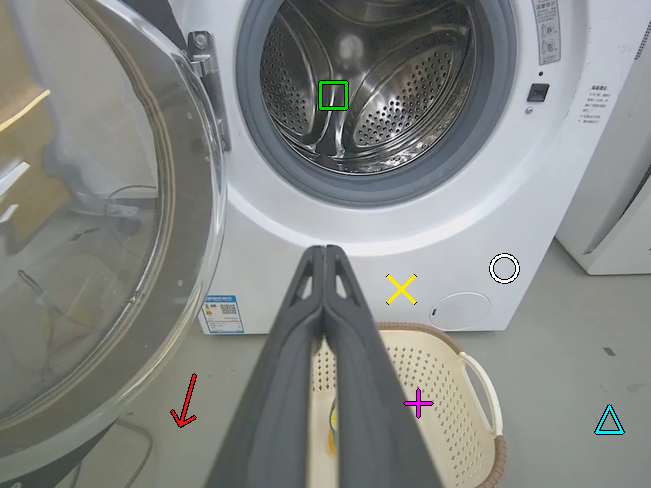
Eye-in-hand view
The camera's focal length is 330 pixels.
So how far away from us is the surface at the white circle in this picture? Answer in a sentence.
Measured from the camera, the surface at the white circle is 0.560 metres away.
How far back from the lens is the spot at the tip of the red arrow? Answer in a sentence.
The distance between the lens and the spot at the tip of the red arrow is 0.561 metres.
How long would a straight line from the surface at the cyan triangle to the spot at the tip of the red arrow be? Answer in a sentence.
The distance separating the surface at the cyan triangle and the spot at the tip of the red arrow is roughly 0.742 metres.
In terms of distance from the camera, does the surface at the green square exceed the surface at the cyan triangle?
yes
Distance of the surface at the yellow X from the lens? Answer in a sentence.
The camera is separated from the surface at the yellow X by 0.588 metres.
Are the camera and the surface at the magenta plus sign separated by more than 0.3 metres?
yes
